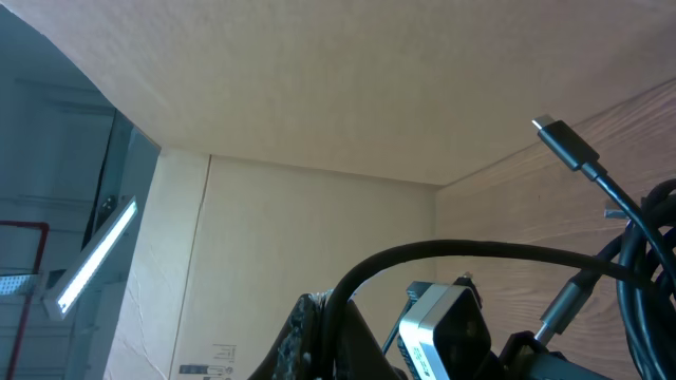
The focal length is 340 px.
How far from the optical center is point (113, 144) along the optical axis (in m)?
3.46

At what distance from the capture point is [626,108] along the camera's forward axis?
447 millimetres

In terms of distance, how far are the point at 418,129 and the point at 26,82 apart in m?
4.05

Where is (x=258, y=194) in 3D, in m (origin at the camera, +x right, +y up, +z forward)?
(-0.214, -0.019, 0.954)

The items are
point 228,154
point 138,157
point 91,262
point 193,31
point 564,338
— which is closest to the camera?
point 193,31

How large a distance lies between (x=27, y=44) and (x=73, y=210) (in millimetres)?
1422

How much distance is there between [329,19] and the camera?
351 mm

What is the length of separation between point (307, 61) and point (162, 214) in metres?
0.69

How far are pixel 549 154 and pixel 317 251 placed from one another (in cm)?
59.6

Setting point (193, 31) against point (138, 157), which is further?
point (138, 157)

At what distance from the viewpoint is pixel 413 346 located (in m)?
0.18

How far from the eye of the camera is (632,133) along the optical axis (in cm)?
43.8

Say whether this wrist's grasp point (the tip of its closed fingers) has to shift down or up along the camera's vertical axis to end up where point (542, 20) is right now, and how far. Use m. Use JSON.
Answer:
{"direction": "up", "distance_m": 0.196}

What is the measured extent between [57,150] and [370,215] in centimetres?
354.5

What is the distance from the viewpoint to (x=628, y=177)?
0.44 metres

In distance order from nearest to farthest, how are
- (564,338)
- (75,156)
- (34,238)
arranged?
(564,338) < (34,238) < (75,156)

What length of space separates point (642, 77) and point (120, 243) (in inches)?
159.59

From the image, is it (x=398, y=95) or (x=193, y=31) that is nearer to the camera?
(x=193, y=31)

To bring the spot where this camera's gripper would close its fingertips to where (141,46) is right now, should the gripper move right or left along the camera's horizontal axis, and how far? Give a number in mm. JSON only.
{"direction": "left", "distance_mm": 247}

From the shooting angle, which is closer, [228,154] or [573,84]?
[573,84]

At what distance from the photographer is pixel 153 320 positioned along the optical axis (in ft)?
2.76

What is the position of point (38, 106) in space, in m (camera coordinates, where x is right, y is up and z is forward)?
(-2.821, 0.780, 3.229)

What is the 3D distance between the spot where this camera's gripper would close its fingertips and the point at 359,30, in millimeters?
337

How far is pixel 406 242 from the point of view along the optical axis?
98.1 cm

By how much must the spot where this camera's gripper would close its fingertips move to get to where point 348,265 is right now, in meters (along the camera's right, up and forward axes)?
(0.036, -0.178, 0.847)

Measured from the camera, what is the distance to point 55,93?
3282 mm

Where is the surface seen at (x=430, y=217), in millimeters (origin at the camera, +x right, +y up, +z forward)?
(280, -88, 1008)
